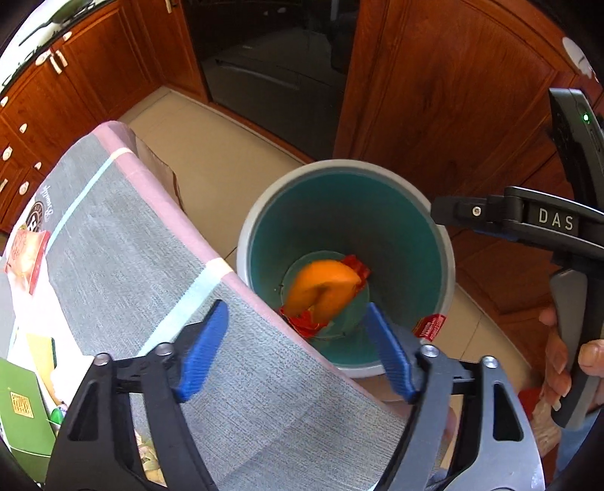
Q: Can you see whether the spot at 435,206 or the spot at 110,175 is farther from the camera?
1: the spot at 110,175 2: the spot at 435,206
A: 1
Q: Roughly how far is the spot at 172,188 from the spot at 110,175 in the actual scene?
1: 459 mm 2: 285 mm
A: 2
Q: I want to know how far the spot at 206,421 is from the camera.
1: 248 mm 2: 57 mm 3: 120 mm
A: 3
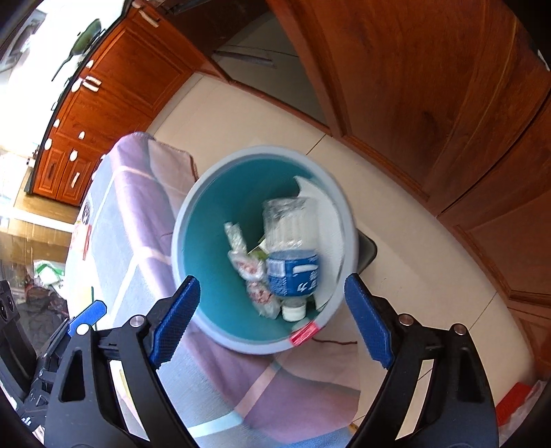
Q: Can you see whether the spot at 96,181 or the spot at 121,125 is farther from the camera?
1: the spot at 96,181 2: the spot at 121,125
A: 2
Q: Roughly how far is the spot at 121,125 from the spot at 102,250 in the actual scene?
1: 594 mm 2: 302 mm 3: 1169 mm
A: 3
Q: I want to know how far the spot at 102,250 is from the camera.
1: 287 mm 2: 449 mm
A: 1
